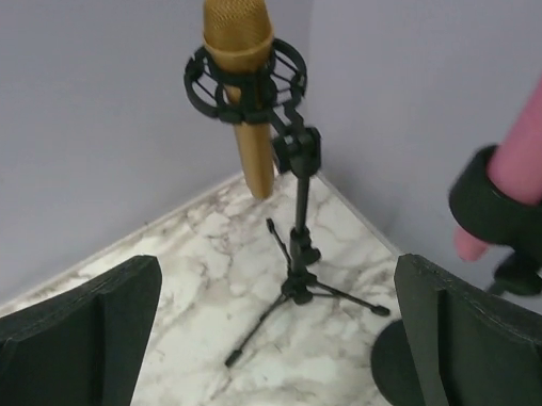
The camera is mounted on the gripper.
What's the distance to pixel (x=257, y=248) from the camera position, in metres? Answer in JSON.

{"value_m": 0.560}

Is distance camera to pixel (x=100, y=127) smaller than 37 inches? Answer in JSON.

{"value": true}

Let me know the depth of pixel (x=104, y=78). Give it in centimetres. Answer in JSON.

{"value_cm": 41.1}

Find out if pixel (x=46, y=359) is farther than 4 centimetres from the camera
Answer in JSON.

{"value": true}

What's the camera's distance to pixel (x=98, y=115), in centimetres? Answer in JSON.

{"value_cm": 43.4}

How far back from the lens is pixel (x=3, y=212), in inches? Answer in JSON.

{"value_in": 17.5}

